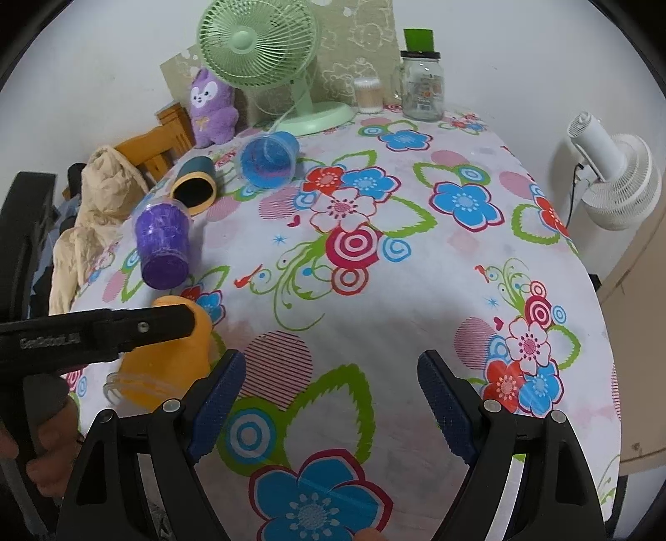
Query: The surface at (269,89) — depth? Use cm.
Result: 47.7
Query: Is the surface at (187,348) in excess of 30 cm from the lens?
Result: no
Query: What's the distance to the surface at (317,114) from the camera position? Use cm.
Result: 42.2
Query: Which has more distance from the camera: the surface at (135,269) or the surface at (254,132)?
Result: surface at (254,132)
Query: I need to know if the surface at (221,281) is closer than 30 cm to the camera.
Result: yes
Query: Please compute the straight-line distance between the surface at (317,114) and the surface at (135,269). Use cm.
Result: 42.1
